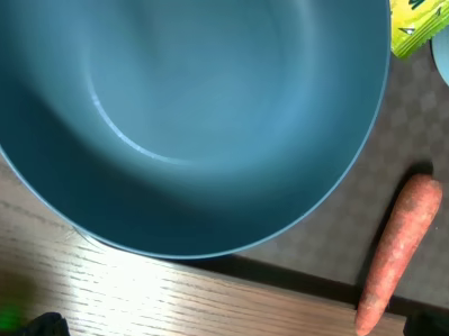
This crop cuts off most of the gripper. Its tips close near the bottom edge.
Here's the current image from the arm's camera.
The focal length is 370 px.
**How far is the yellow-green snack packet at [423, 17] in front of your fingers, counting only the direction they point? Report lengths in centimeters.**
15.7 centimeters.

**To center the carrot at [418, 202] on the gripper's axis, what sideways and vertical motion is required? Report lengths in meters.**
0.132 meters right, 0.042 meters down.

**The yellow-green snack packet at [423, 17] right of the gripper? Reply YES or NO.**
YES.

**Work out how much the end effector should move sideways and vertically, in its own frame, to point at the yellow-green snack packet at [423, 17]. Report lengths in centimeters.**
10.6 centimeters right, 7.6 centimeters up.

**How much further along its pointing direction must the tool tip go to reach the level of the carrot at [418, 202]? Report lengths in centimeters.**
16.3 centimeters.

